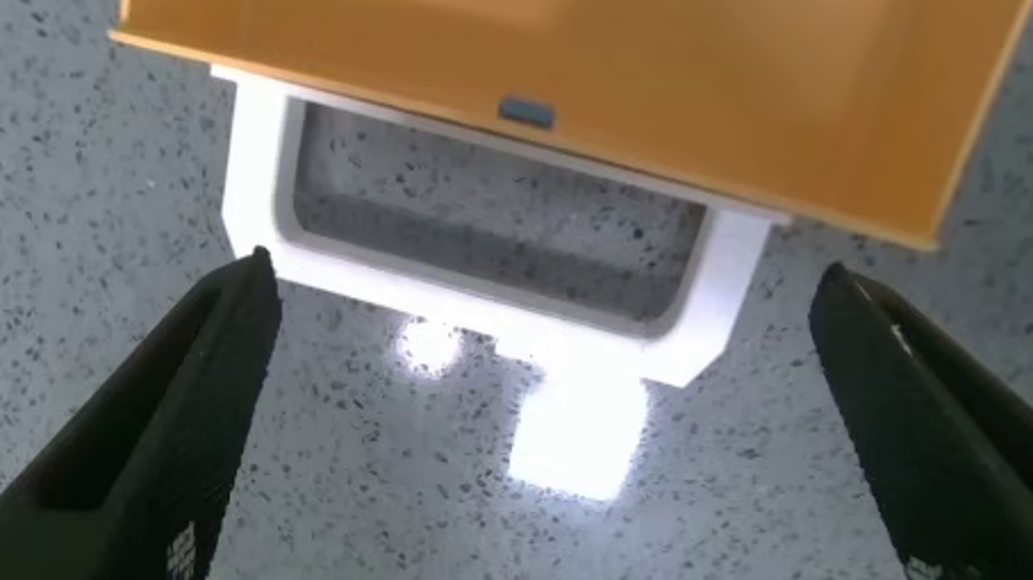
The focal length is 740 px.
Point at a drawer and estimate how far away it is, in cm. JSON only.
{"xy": [631, 17], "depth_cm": 21.5}
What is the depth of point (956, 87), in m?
0.170
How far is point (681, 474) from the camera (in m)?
0.252
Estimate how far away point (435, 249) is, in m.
0.240
